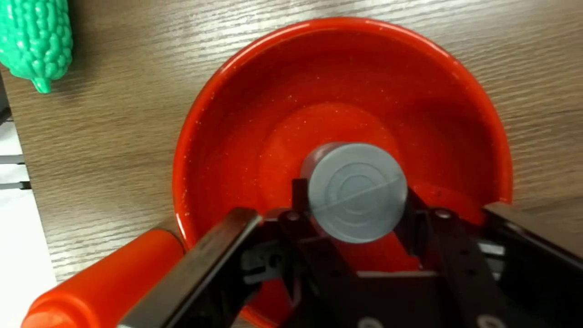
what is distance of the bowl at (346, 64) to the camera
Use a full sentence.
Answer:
The range from the camera to the bowl at (346, 64) is 7.1 in.
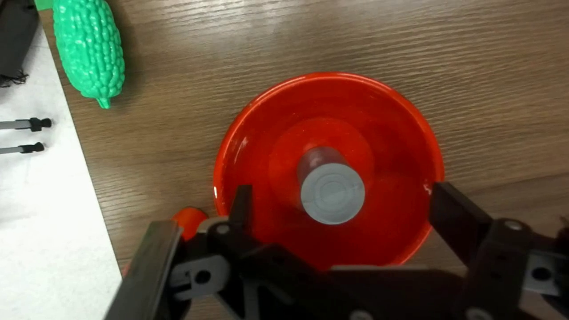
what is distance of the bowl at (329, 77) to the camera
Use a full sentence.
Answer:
The range from the camera to the bowl at (329, 77) is 8.4 in.
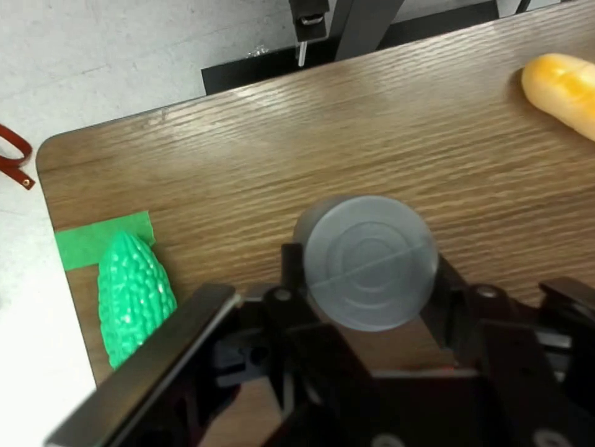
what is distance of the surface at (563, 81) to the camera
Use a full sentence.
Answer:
The range from the camera to the surface at (563, 81) is 9.7 in.
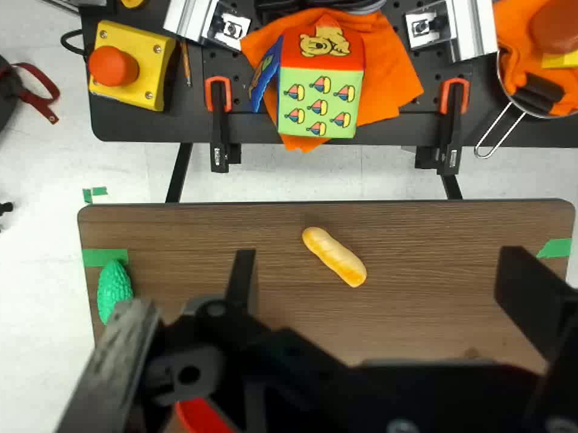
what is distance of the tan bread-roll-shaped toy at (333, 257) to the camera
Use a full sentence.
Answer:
The range from the camera to the tan bread-roll-shaped toy at (333, 257) is 21.2 in.
